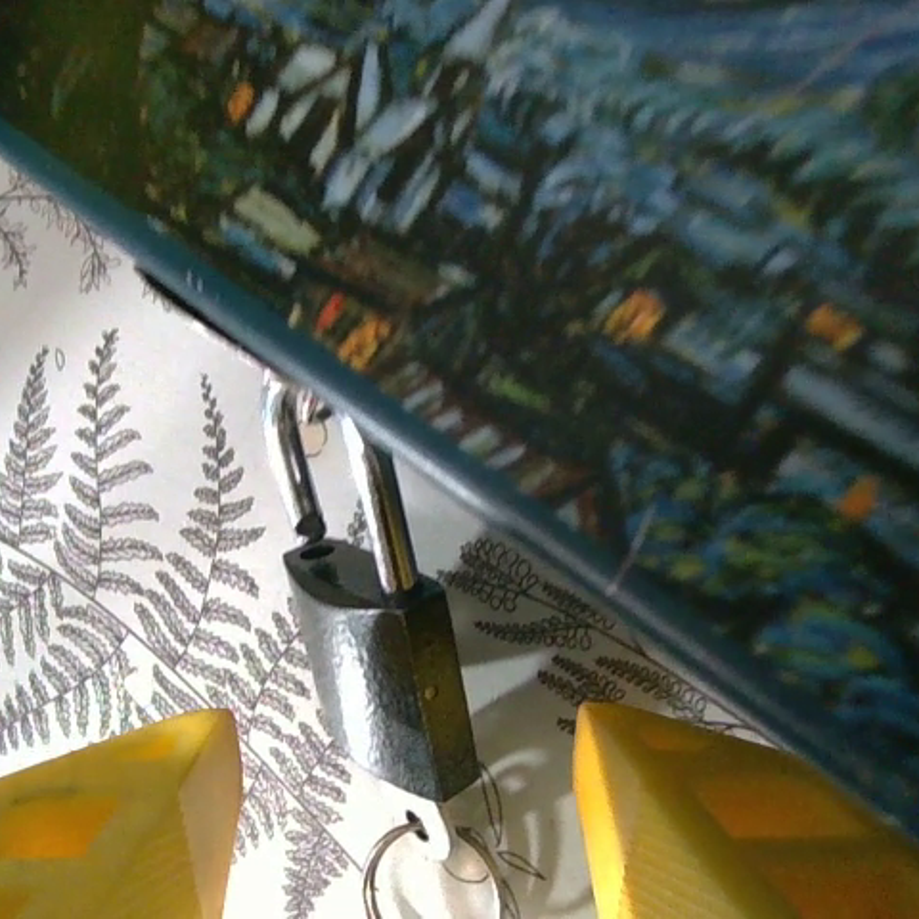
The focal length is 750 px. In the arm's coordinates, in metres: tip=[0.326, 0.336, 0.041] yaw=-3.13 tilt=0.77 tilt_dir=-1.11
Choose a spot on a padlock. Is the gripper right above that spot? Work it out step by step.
Padlock: pixel (389, 686)
Going straight down, the gripper lands at: (422, 738)
Error right in the image: about -0.003 m
Error up in the image: about 0.007 m
Image right, in the arm's axes = (cos(yaw), sin(yaw)) = (cos(-3.13), sin(-3.13)) = (-1.000, -0.012)
Image up, in the arm's axes = (-sin(yaw), cos(yaw)) = (0.012, -1.000)
Move = error right * image right + error up * image up = -0.003 * (-1.000, -0.012) + 0.007 * (0.012, -1.000) = (0.003, -0.007) m
Target = tip + move = (0.326, 0.336) + (0.003, -0.007) = (0.329, 0.329) m
Distance to move = sqrt(0.003^2 + (-0.007)^2) = 0.008 m
Lined up (within 0.02 m)? 0.008 < 0.02, so yes
